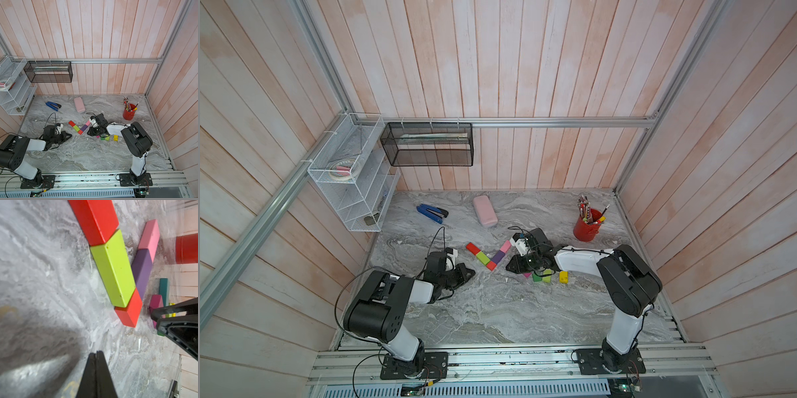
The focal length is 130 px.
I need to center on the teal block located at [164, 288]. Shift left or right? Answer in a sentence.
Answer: With respect to the fingers, the teal block located at [164, 288] is located on the right.
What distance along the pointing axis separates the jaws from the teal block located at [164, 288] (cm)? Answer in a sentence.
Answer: In the gripper's forward direction, the gap from the tips to the teal block located at [164, 288] measures 17.3 cm.
